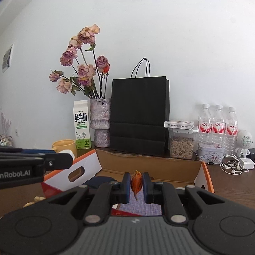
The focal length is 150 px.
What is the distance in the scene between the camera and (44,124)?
1057mm

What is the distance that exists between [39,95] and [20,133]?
1.901 feet

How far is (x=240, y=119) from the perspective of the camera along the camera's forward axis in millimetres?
521

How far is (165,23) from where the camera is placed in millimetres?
588

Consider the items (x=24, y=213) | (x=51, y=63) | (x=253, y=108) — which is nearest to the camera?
(x=24, y=213)

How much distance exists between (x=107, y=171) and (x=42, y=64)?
1078 millimetres

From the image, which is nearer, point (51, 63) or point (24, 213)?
point (24, 213)

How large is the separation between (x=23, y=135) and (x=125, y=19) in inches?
55.40

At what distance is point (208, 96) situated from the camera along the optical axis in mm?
576

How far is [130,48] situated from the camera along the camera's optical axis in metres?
0.687

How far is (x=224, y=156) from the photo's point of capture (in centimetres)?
50.7

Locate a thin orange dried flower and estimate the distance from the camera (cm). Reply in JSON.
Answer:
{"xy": [136, 181], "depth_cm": 12.1}

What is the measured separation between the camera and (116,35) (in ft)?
2.303

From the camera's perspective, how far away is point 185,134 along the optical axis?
1.753ft

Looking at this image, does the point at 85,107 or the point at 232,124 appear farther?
the point at 85,107

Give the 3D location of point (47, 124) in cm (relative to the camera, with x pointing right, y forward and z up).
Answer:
(-63.9, 103.7, 3.9)

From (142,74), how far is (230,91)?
1.403 feet

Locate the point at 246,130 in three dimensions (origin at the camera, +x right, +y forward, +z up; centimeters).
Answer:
(52.4, 48.7, -0.1)
